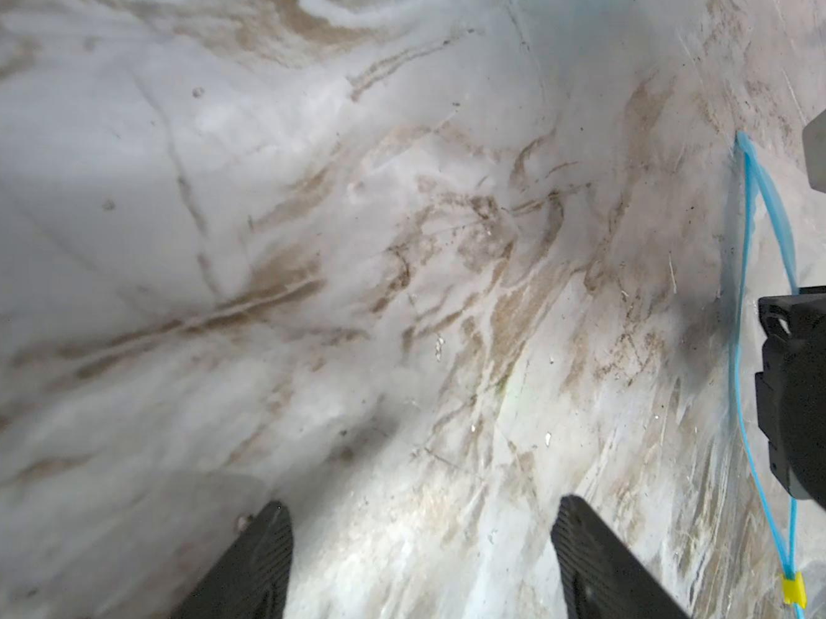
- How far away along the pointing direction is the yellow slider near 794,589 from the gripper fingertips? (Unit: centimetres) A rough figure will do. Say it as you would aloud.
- ten centimetres
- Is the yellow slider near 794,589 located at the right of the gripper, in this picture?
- yes
